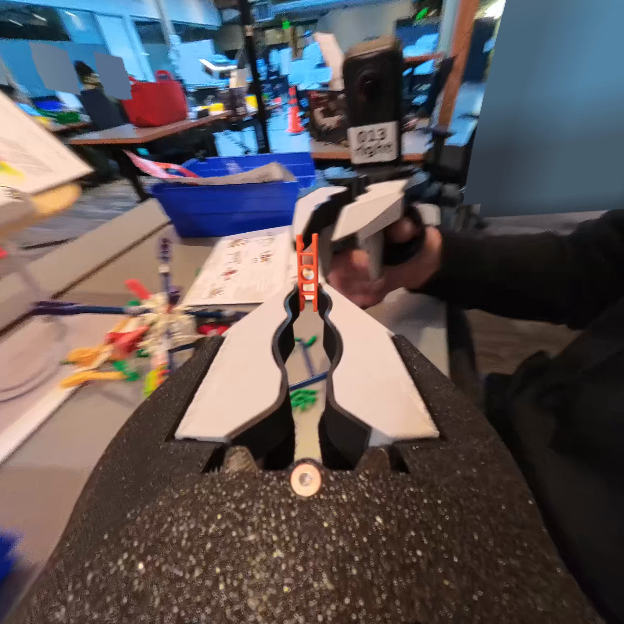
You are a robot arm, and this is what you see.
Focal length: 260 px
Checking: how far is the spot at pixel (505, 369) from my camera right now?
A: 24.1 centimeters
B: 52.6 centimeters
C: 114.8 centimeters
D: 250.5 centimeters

C

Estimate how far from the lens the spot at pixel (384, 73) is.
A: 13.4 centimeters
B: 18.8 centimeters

B

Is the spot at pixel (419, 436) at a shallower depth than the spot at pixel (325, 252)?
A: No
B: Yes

B

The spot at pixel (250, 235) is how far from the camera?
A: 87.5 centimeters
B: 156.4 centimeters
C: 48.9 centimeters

C

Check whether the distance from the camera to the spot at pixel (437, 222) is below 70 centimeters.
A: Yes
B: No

A

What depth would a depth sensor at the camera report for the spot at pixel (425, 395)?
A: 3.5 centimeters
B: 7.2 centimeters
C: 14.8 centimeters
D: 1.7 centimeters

B

